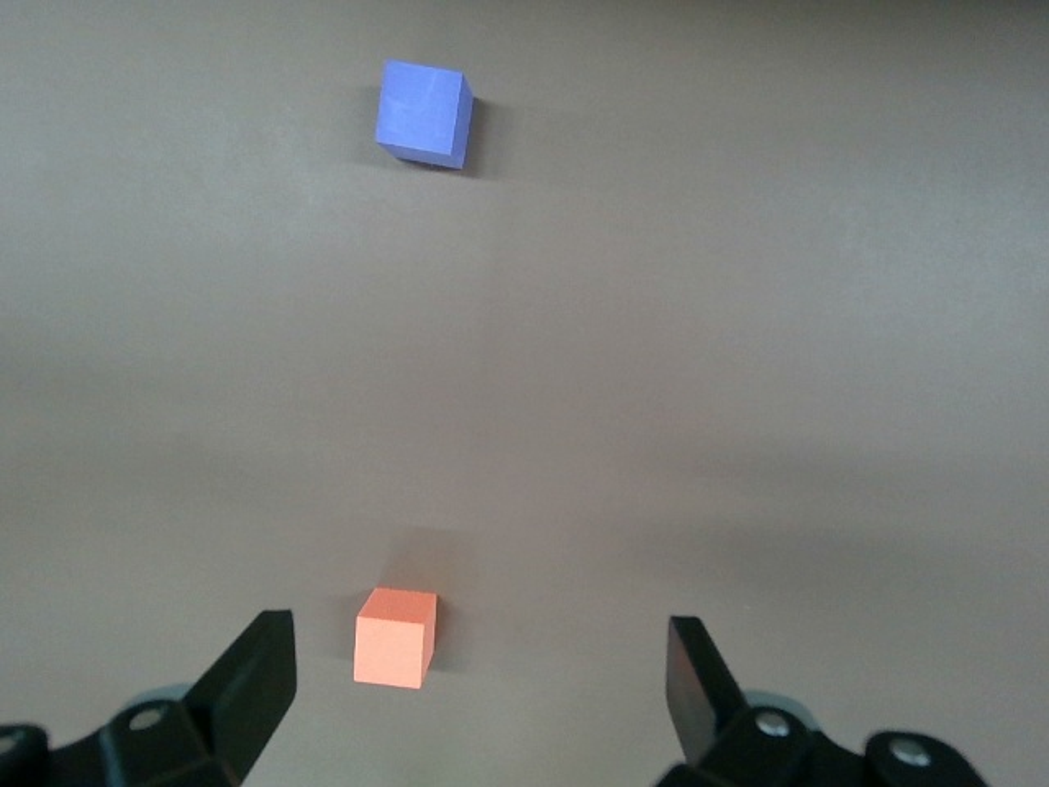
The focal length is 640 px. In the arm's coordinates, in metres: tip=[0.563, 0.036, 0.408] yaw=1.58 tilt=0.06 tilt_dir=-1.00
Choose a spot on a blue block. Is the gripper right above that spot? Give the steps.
Blue block: pixel (423, 99)
Going straight down, the gripper lands at: (535, 394)
Offset right in the picture ~ -0.080 m
Offset up in the picture ~ 0.235 m
Picture right, in the arm's axes = (cos(yaw), sin(yaw)) = (cos(1.58), sin(1.58)) = (-0.009, 1.000)
Picture up, in the arm's axes = (-sin(yaw), cos(yaw)) = (-1.000, -0.009)
Move = offset right * picture right + offset up * picture up = -0.080 * (-0.009, 1.000) + 0.235 * (-1.000, -0.009) = (-0.234, -0.082) m
Target = tip + move = (0.563, 0.036) + (-0.234, -0.082) = (0.329, -0.046) m
Length of the move = sqrt((-0.234)**2 + (-0.082)**2) = 0.248 m
Lined up (within 0.02 m)? 0.248 >= 0.02, so no
